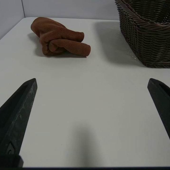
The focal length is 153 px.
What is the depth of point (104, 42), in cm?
43.5
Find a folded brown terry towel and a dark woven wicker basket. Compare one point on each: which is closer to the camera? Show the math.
Folded brown terry towel: at (60, 37), depth ≈ 33.0 cm
Dark woven wicker basket: at (169, 44), depth ≈ 28.1 cm
Compare the depths: 28.1 < 33.0
Closer: dark woven wicker basket
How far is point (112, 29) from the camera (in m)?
0.509
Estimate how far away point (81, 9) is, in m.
0.588
